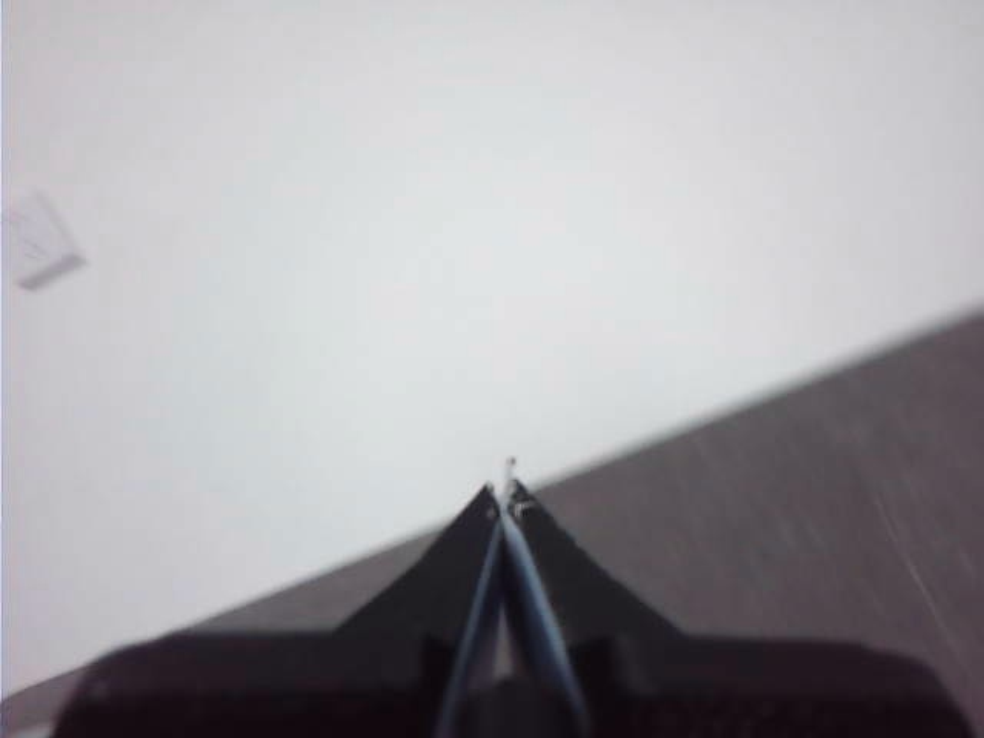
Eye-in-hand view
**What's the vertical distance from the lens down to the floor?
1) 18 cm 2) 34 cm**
2

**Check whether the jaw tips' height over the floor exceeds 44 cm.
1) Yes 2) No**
2

